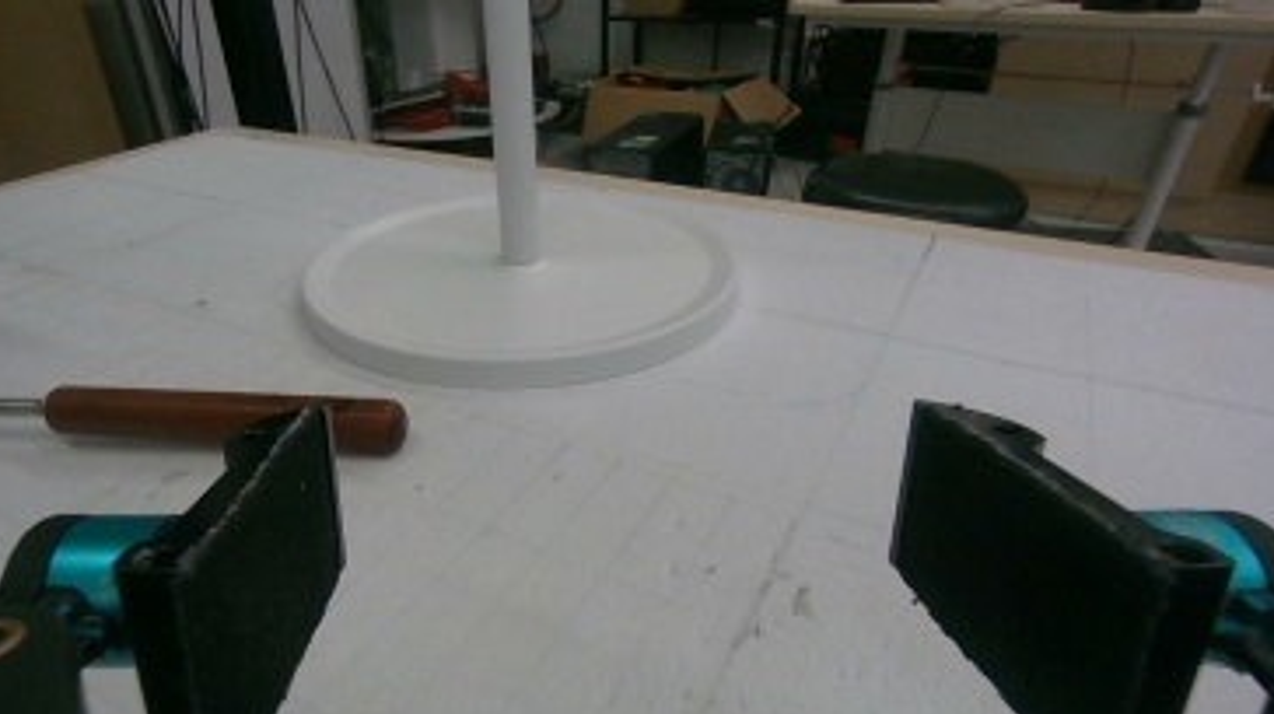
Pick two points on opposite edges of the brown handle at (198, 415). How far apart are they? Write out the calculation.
True size ≈ 12.6 cm
Opposite edges: (43, 406), (403, 428)
Size in pixels = √((403 - 43)² + (428 - 406)²) = 361 px
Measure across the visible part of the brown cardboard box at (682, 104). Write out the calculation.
True size ≈ 69.3 cm
Opposite edges: (588, 107), (788, 101)
Size in pixels = √((788 - 588)² + (107 - 101)²) = 200 px
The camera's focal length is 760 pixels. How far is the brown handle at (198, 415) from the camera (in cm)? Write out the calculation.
Distance = focal length × true size / size in pixels = 760 × 12.6 / 361 = 26.5 cm
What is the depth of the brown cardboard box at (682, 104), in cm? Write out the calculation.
Distance = focal length × true size / size in pixels = 760 × 69.3 / 200 = 263.3 cm
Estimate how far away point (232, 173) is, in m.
0.565
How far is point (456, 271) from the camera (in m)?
0.364
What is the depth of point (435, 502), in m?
0.238
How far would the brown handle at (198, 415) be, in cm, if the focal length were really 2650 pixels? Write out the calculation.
Distance = focal length × true size / size in pixels = 2650 × 12.6 / 361 = 92.5 cm
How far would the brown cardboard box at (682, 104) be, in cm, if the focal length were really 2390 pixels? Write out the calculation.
Distance = focal length × true size / size in pixels = 2390 × 69.3 / 200 = 828.1 cm
